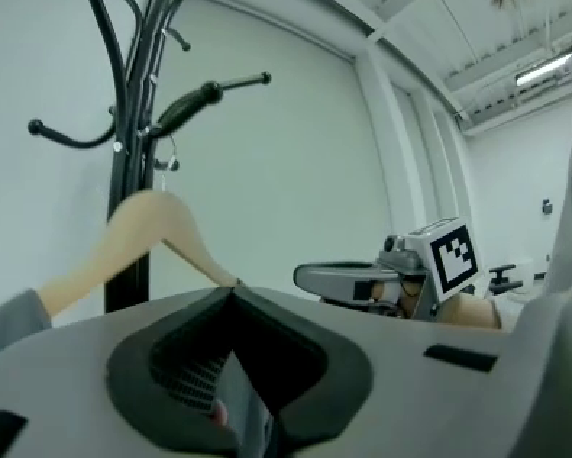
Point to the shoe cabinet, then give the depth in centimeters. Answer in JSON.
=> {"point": null, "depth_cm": null}
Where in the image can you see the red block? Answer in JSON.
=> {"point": null}
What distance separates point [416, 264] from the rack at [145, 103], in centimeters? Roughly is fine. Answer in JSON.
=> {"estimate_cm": 35}
